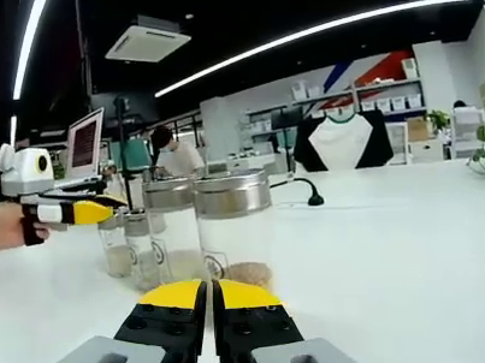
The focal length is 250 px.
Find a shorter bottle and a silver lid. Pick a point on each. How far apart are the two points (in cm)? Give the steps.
Shorter bottle: at (135, 220), depth ≈ 24.7 cm
Silver lid: at (226, 195), depth ≈ 15.8 cm
Difference across the image ≈ 9.4 cm
Depth difference = 24.7 − 15.8 = 8.9 cm
Straight-line distance = √(difference across the image² + depth difference²) = √(9.4² + 8.9²) = 12.9 cm
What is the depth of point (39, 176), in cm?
30.1
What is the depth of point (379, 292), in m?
0.166
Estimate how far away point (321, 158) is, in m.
1.109
